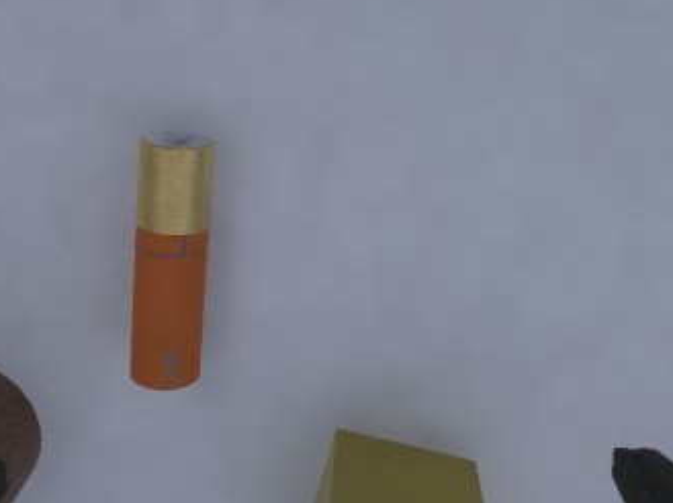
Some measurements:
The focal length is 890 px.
How far off is the battery at pixel 170,258 from the surface at 140,399? A rough figure will do.
Answer:
About 0.05 m
The surface at 154,246 to the surface at 50,393, how far? A rough figure will do.
Answer:
About 0.06 m
What's the camera's distance to the surface at 606,442? A rough figure will do.
Answer:
About 0.26 m
how far away is the surface at 606,420 from the camera in this shot
A rough figure will do.
Answer:
About 0.25 m
